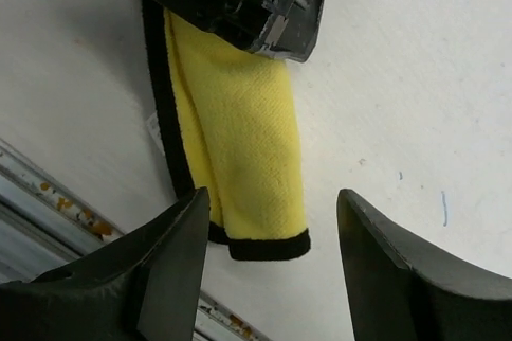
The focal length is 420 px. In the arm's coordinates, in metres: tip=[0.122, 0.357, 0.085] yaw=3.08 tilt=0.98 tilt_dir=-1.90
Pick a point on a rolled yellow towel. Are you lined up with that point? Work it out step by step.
Rolled yellow towel: at (241, 143)
Where the gripper would land, going straight down: (234, 192)
Offset right in the image ≈ 0.002 m
Offset up in the image ≈ 0.022 m
Image right, in the arm's axes = (cos(yaw), sin(yaw)) = (cos(3.08), sin(3.08)) = (-0.998, 0.062)
Image up, in the arm's axes = (-sin(yaw), cos(yaw)) = (-0.062, -0.998)
Move = offset right × image right + offset up × image up = 0.002 × (-0.998, 0.062) + 0.022 × (-0.062, -0.998) = (-0.003, -0.022) m
Goal = tip + move = (0.122, 0.357) + (-0.003, -0.022) = (0.119, 0.335) m
Distance to move = √((-0.003)² + (-0.022)²) = 0.022 m
Lined up (within 0.02 m)? 0.022 ≥ 0.02, so no
